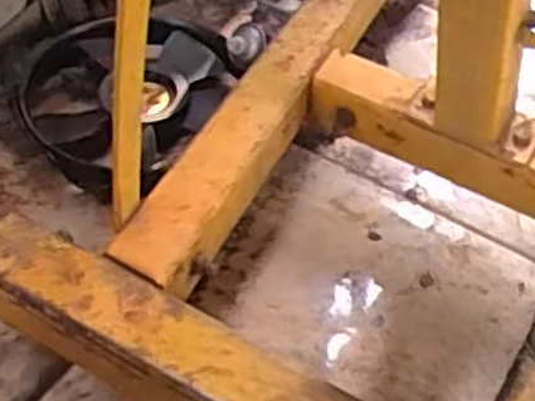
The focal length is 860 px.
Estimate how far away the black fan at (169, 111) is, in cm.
112.3
